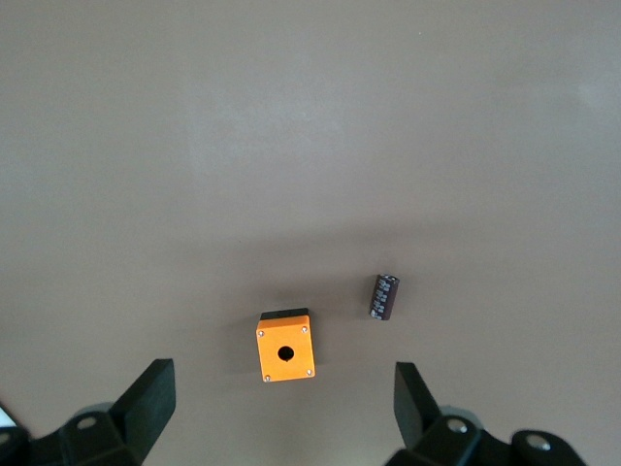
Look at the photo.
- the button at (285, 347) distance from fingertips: 37.0 cm
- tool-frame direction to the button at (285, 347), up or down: down
